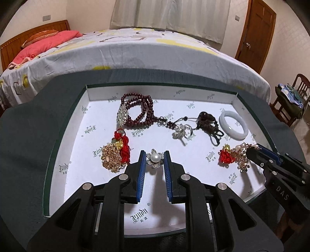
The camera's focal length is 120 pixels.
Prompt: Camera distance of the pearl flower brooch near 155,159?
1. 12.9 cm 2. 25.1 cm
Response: 1

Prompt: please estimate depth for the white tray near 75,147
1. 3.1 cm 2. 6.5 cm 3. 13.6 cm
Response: 3

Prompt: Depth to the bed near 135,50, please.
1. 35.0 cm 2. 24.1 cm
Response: 1

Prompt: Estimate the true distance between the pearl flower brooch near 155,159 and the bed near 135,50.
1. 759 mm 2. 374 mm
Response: 2

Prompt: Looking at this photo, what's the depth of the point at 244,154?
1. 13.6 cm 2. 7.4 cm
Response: 1

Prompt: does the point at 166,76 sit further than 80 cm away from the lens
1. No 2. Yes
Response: 1

